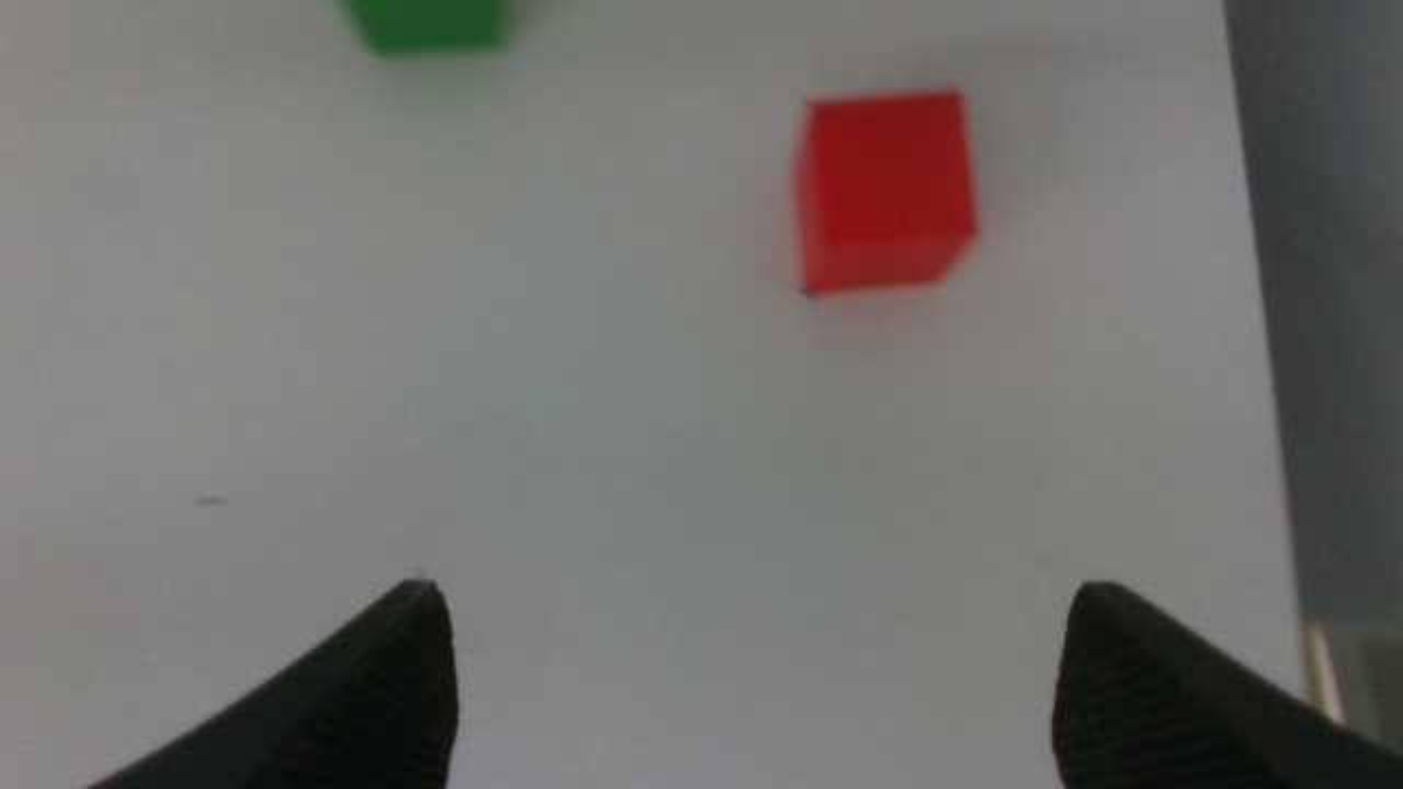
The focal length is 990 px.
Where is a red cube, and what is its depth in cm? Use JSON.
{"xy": [882, 191], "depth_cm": 30.6}
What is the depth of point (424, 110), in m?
0.364
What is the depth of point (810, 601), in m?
0.338
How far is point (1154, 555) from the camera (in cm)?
34.4
